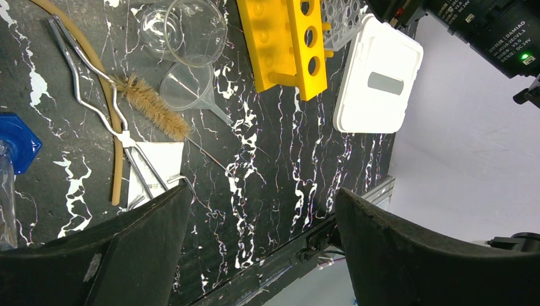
(1) If the funnel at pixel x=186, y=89 were pushed farther away from the gripper in the camera view, which side of the gripper would it end up on, right or left?
Solution: Left.
(2) Viewed in portrait after a clockwise quarter-turn, does the funnel lie toward the bottom or top?
Solution: Top.
